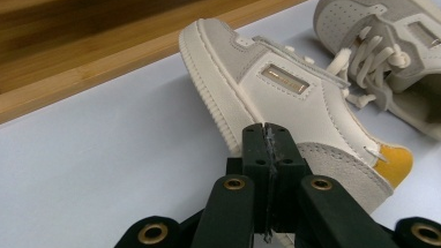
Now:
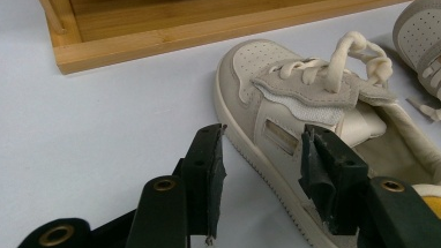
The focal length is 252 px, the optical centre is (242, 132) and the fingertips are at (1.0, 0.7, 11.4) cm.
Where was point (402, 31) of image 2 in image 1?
[319, 24]
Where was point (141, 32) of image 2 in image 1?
[60, 73]
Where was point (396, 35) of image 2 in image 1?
[316, 28]
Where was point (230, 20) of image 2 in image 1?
[152, 43]
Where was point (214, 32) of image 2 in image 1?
[136, 58]
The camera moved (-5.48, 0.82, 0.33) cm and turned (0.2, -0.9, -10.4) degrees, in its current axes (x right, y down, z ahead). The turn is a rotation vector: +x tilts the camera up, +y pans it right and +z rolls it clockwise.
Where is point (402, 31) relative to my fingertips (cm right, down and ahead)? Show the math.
Same point in image 1: (319, 24)
Lens distortion: small
With the camera's turn undone = (319, 24) rotated by (-0.2, 0.9, 10.4) degrees = (341, 41)
Parallax in x = 341 − 402 = -61 px
Pixels from centre = 341 − 242 = 99 px
Depth = (focal length × move right − pixels from centre × move ahead) ÷ parallax = (252 × (-5.48) − 99 × 0.33) ÷ (-61) = (-1380.96 − 32.67) ÷ (-61) = -1413.63 ÷ (-61) = 23.2 cm
Right of the camera ≈ 14.9 cm
Down from the camera ≈ -9.4 cm
From the fingertips = (right, down, depth) − fingertips = (14.9, -9.4, 23.2) − (1.0, 0.7, 11.4) = (13.9, -10.1, 11.8) cm
Between the fingers? no
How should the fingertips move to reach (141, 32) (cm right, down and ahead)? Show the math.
Same point in image 1: (60, 73)
Lens distortion: small
With the camera's turn undone = (60, 73) rotated by (-0.2, 0.9, 10.4) degrees = (79, 43)
Parallax in x = 79 − 141 = -62 px
Pixels from centre = 79 − 242 = -163 px
Depth = (focal length × move right − pixels from centre × move ahead) ÷ parallax = (252 × (-5.48) − (-163) × 0.33) ÷ (-62) = (-1380.96 − (-53.79)) ÷ (-62) = -1327.17 ÷ (-62) = 21.4 cm
Right of the camera = (x − centre x) × depth ÷ focal length = (141 − 242) × 21.4 ÷ 252 = -8.6 cm
Down from the camera = (y − centre y) × depth ÷ focal length = (32 − 132) × 21.4 ÷ 252 = -8.5 cm
From the fingertips = (right, down, depth) − fingertips = (-8.6, -8.5, 21.4) − (1.0, 0.7, 11.4) = (-9.6, -9.2, 10.0) cm
Between the fingers? no
